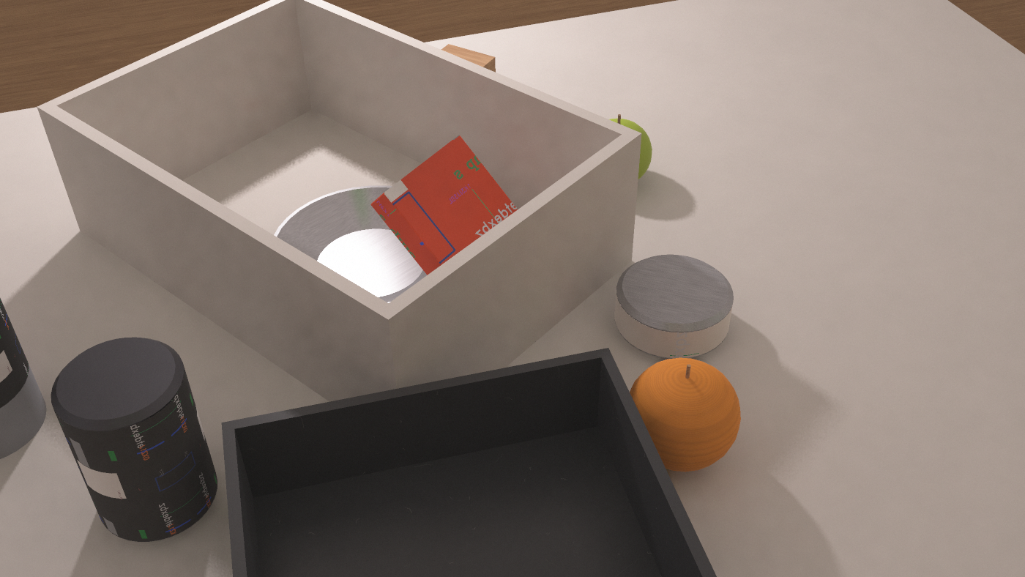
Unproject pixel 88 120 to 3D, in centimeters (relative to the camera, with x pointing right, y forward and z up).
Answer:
(-33.5, 85.1, 13.3)

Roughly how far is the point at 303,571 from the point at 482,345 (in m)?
0.191

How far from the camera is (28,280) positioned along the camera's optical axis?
2.797 ft

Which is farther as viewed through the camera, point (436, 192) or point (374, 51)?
point (374, 51)

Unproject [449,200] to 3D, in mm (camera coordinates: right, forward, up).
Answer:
(-47, 801, 65)

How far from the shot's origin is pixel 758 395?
749mm

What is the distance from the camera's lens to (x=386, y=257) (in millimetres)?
858

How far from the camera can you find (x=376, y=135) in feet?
3.242

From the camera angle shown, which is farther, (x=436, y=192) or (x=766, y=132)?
(x=766, y=132)

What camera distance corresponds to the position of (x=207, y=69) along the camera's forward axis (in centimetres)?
92.0

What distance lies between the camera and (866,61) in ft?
3.606

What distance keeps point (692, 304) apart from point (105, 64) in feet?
7.275

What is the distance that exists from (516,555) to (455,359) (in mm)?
138

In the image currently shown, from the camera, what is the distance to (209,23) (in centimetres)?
275.5

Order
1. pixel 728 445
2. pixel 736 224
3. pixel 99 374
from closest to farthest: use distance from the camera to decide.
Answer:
1. pixel 99 374
2. pixel 728 445
3. pixel 736 224

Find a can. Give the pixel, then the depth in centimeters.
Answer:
(136, 437), 60.0 centimeters

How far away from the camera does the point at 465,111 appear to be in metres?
0.887

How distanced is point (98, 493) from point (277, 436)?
10.8 centimetres
